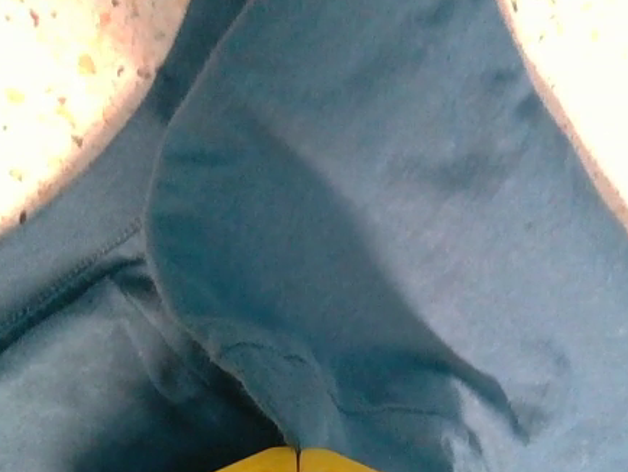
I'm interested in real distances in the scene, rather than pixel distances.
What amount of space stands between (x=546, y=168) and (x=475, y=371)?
2.70 inches

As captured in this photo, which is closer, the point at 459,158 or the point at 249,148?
the point at 249,148

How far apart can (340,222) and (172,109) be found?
0.054 meters

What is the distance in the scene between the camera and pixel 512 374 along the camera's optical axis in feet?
0.634

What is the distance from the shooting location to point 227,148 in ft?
0.457

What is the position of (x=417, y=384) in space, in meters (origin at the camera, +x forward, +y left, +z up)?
(0.176, -0.033, -0.047)

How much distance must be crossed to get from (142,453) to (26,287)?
57 mm

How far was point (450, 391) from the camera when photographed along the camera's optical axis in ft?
0.590

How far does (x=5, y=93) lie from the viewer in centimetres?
12.4

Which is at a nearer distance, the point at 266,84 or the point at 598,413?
the point at 266,84

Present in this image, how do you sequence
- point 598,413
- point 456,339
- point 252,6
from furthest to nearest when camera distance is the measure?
1. point 598,413
2. point 456,339
3. point 252,6

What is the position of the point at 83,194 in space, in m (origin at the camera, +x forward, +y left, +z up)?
(0.133, 0.055, 0.010)

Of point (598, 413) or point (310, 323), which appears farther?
point (598, 413)

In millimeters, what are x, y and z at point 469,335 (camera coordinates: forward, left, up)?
(183, -50, -32)

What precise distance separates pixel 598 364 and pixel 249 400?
13.3 cm

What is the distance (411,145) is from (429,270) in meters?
0.039

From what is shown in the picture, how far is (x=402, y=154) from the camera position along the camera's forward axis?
0.516ft

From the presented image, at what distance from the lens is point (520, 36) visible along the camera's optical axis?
0.523 feet

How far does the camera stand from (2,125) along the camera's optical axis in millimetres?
126

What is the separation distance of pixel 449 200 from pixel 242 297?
66 millimetres

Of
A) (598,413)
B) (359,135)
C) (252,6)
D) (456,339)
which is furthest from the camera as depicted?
(598,413)

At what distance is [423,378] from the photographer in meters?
0.177

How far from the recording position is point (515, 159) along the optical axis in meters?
0.168
